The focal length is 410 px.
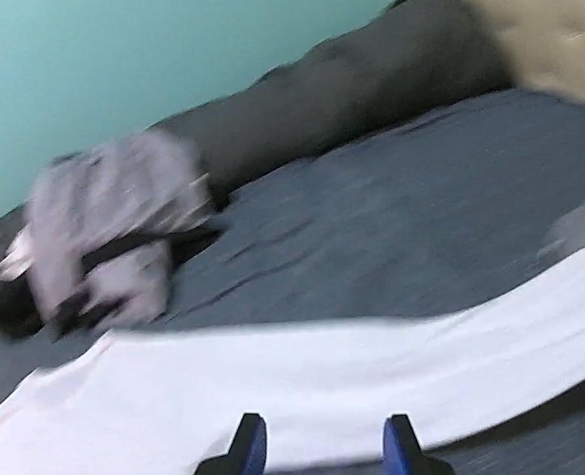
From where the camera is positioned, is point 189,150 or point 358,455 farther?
point 189,150

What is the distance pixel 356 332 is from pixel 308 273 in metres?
0.14

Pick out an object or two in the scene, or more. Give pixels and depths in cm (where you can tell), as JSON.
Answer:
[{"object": "teal wall", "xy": [62, 2]}, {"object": "bedcover", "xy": [457, 213], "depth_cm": 46.7}, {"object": "shirt", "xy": [259, 378], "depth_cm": 34.3}]

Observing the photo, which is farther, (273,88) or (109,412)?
(273,88)

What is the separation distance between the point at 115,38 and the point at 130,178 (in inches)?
21.19

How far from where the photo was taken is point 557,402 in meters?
0.22

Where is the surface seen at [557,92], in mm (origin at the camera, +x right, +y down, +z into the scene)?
(485, -306, 618)

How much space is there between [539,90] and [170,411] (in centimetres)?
82.6

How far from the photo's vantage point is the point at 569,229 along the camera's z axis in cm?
27.6

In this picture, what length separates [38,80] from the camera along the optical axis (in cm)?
94.8

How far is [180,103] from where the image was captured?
1054 mm

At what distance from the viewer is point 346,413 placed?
276mm

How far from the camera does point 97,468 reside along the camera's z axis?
1.085 ft

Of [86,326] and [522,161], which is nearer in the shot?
[522,161]

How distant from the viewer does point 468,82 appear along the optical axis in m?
0.71

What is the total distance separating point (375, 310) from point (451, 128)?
450mm

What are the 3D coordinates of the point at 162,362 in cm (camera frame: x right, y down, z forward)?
(-15.0, 13.5, 42.6)

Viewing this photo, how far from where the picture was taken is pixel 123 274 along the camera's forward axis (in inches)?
22.79
